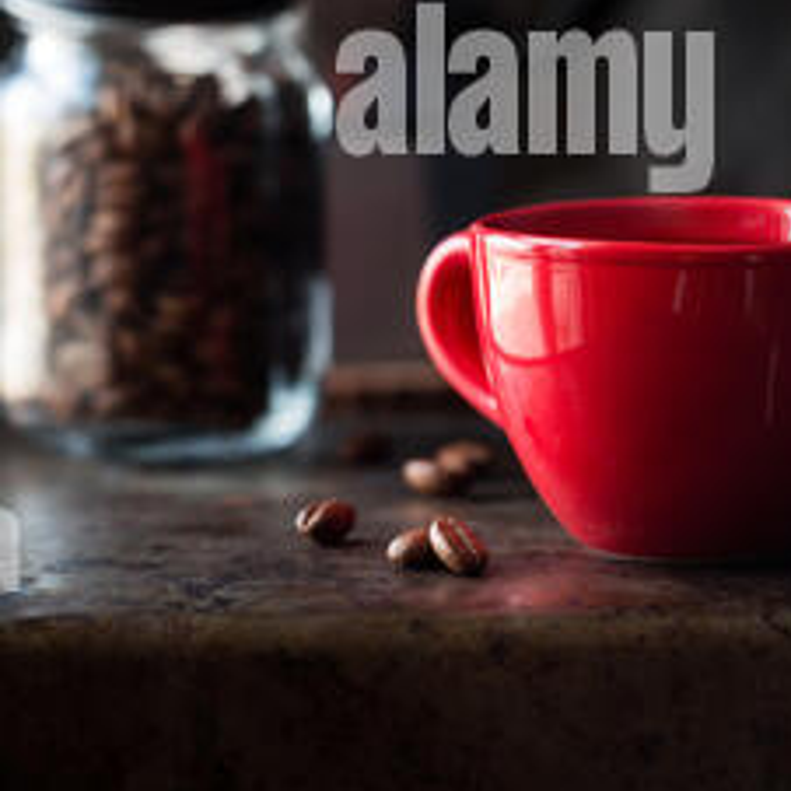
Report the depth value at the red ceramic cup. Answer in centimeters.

60.6 centimetres

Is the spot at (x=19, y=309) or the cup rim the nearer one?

the cup rim

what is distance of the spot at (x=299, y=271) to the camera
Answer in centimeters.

75.0 centimetres

